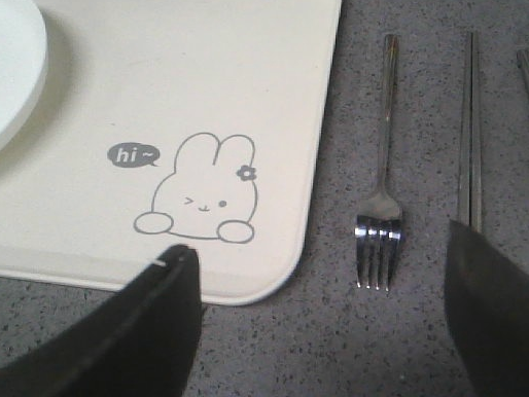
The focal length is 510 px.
1. For the silver fork at (379, 212), what's the left/right correction for the gripper?
a: right: 0.03 meters
b: left: 0.03 meters
a
2. how much further forward from the fingertips to the white plate at (18, 37)
a: 0.26 meters
b: 0.47 meters
a
3. how far till the fingertips are even with the silver fork at (379, 212)
a: 0.07 meters
b: 0.31 meters
c: 0.64 meters
d: 0.15 meters
d
4. How far sideways must you move the gripper to be aligned with the white plate at (18, 37)?
a: left: 0.22 meters
b: right: 0.22 meters
a
